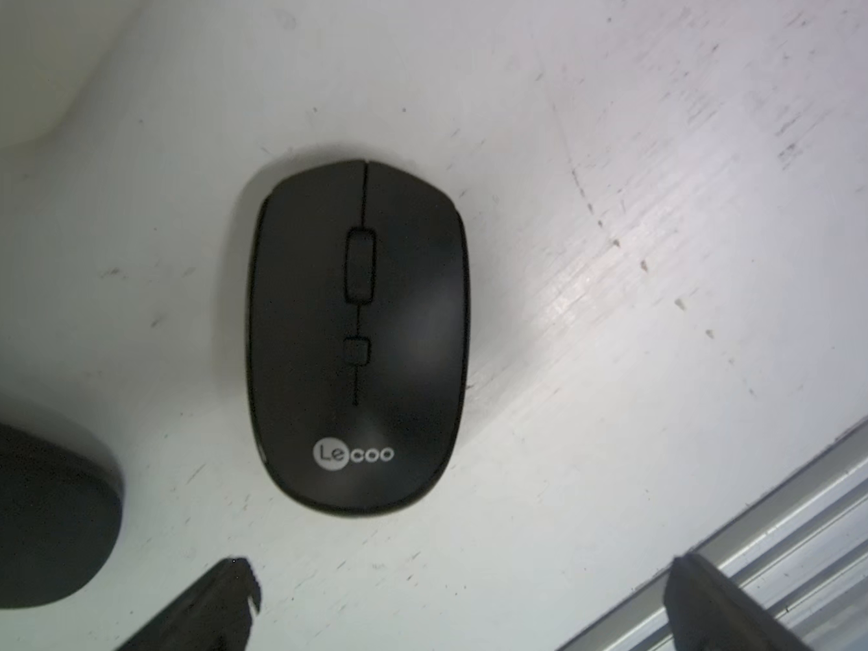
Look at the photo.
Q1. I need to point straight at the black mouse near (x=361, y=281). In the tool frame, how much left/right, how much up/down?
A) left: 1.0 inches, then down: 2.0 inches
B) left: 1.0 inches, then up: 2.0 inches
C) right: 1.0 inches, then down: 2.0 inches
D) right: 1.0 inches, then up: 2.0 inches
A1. B

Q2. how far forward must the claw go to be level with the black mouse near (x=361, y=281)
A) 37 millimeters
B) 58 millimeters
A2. A

